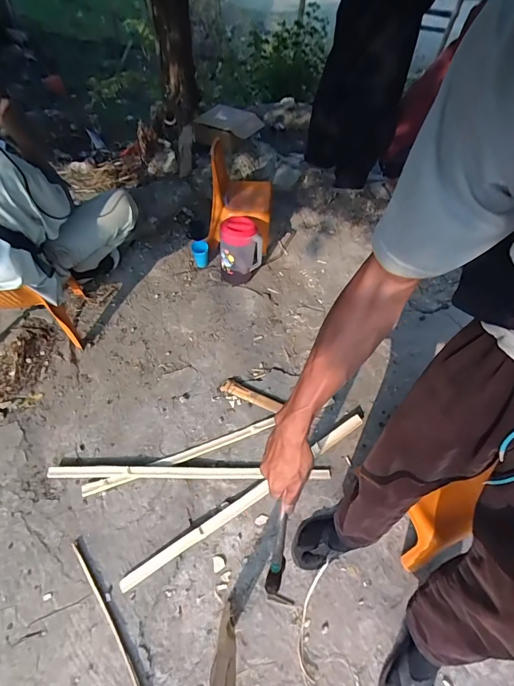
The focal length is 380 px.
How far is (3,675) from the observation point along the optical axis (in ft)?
3.05

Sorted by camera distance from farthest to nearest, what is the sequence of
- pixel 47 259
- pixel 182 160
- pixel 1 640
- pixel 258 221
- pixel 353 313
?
pixel 182 160
pixel 258 221
pixel 47 259
pixel 1 640
pixel 353 313

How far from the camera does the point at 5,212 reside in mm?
1061

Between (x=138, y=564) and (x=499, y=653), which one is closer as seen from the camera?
(x=499, y=653)

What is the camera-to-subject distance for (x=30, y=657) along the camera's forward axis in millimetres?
952

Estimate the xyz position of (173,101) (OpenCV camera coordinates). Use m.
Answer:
(-0.436, -1.266, 1.996)

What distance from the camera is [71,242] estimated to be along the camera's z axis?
1.32 meters

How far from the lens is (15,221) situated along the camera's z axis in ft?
3.57

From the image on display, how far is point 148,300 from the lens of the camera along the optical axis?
171.0cm

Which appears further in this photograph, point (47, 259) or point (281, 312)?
point (281, 312)

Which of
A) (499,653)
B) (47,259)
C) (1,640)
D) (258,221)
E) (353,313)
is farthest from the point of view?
(258,221)

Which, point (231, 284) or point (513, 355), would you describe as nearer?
point (513, 355)

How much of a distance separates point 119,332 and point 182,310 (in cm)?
27.8

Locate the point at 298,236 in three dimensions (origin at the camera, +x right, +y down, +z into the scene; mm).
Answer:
(226, -577, 2064)

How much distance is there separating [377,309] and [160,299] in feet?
4.57

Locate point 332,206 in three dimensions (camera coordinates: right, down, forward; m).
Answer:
(0.444, -0.805, 2.246)

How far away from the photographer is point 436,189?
28.3 centimetres

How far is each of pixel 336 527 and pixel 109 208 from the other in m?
1.29

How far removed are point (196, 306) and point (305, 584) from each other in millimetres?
1126

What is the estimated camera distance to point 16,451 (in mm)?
1242

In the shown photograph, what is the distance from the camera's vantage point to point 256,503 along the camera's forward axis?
1201 millimetres

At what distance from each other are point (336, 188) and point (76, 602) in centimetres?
229.8

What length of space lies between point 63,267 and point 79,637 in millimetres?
1133
